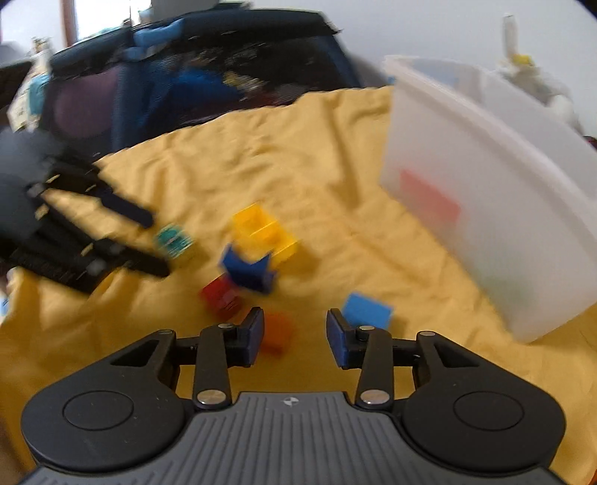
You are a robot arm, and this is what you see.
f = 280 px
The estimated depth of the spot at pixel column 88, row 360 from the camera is 0.13 metres.
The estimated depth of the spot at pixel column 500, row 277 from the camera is 0.17 metres.
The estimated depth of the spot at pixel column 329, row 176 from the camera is 0.25 metres.
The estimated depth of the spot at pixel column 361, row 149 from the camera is 0.30 metres.
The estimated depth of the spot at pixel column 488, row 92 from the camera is 0.22 metres.
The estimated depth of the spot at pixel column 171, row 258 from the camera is 0.18 metres.
